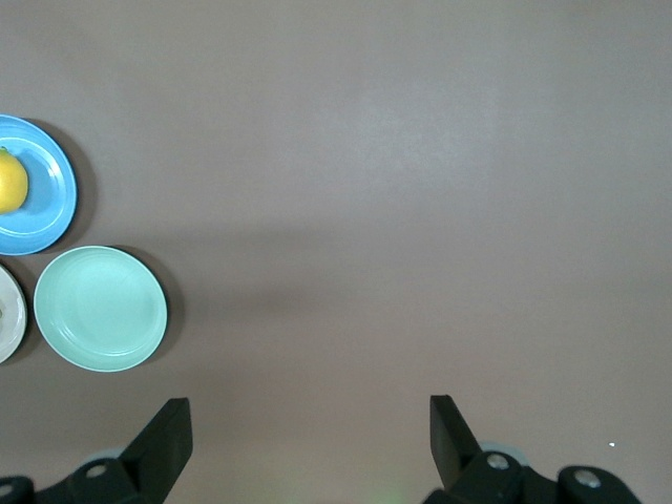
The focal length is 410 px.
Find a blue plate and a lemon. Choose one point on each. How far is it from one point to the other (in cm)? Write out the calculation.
Blue plate: at (50, 205), depth ≈ 59.7 cm
Lemon: at (12, 182), depth ≈ 55.0 cm
Difference in the image plane ≈ 3.3 cm
Depth difference = 59.7 - 55.0 = 4.7 cm
Distance = √(difference in the image plane² + depth difference²) = √(3.3² + 4.7²) = 5.7 cm
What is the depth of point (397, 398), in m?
0.66
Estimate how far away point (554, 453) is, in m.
0.68
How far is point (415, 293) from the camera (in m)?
0.63
